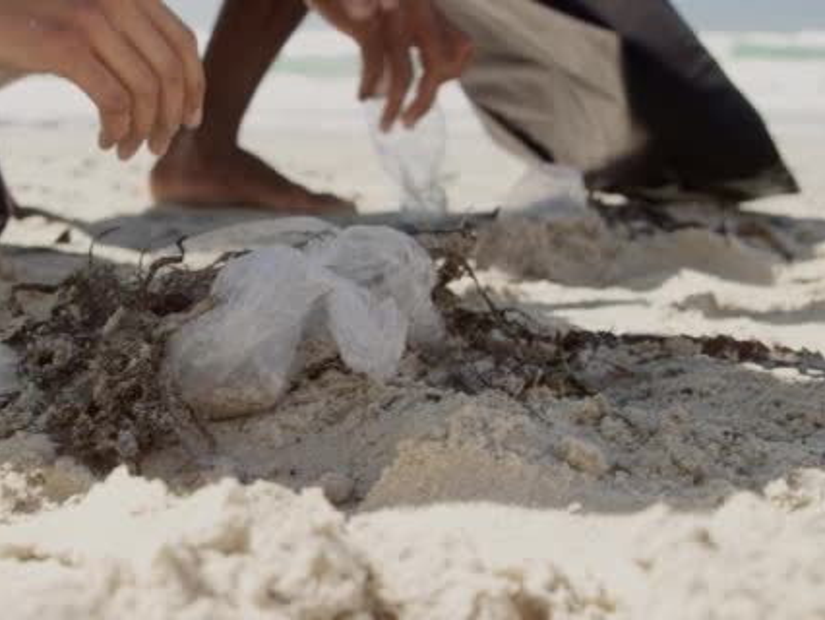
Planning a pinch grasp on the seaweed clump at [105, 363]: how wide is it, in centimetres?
18 centimeters
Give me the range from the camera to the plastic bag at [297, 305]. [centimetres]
173 centimeters
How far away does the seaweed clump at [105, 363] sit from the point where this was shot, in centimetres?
171 centimeters
